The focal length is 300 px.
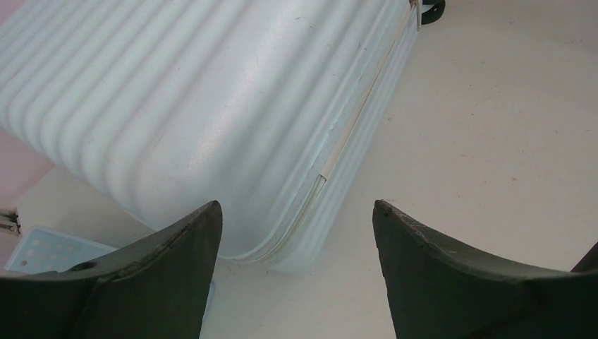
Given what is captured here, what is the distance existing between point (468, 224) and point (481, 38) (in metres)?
0.266

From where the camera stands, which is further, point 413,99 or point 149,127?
point 413,99

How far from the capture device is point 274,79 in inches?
7.30

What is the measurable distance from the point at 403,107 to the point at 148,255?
1.284 feet

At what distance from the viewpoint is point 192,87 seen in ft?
0.604

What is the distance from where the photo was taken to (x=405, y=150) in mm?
386

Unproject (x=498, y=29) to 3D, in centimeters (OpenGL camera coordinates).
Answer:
(27.3, 19.5, -41.4)

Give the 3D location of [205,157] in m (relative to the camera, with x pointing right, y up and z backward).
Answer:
(-0.055, 0.007, -0.174)

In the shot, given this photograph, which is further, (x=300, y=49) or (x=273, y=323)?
(x=273, y=323)

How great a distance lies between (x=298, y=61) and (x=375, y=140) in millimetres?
236

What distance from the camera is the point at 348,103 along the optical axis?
9.29 inches

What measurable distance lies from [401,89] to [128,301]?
42.4cm

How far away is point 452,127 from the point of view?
1.242 feet

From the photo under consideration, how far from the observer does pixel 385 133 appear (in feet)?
1.327

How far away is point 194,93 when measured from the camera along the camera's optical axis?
0.182 meters

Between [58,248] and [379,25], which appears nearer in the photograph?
[379,25]

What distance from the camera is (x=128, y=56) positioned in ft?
0.708

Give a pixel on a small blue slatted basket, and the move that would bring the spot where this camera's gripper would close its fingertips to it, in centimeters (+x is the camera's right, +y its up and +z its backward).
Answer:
[42,251], offset (-37.2, -9.8, -28.5)
